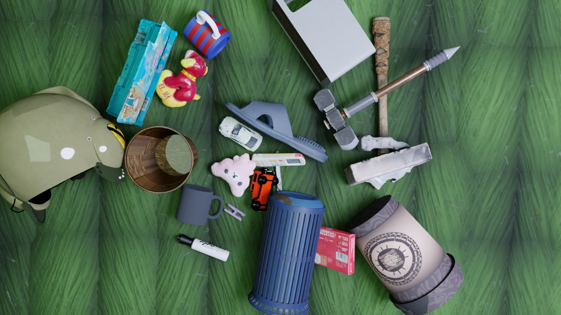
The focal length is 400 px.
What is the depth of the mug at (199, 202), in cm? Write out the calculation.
Edge pixels: (179, 200), (222, 210)
Actual size across the line of sight ≈ 10.3 cm
Apparent size = √((222 − 179)² + (210 − 200)²) = 44 px
Depth = focal length × actual size / apparent size = 400 × 10.3 / 44 = 93.6 cm
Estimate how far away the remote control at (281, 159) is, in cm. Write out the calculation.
Edge pixels: (251, 159), (305, 158)
Actual size across the line of sight ≈ 12.3 cm
Apparent size = √((305 − 251)² + (159 − 158)²) = 54 px
Depth = focal length × actual size / apparent size = 400 × 12.3 / 54 = 91.1 cm
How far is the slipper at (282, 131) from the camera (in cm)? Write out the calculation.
Edge pixels: (225, 103), (327, 158)
Actual size across the line of sight ≈ 26.1 cm
Apparent size = √((327 − 225)² + (158 − 103)²) = 116 px
Depth = focal length × actual size / apparent size = 400 × 26.1 / 116 = 90.0 cm
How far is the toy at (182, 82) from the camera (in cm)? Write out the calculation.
Edge pixels: (161, 100), (206, 63)
Actual size across the line of sight ≈ 13.1 cm
Apparent size = √((206 − 161)² + (100 − 63)²) = 58 px
Depth = focal length × actual size / apparent size = 400 × 13.1 / 58 = 90.3 cm
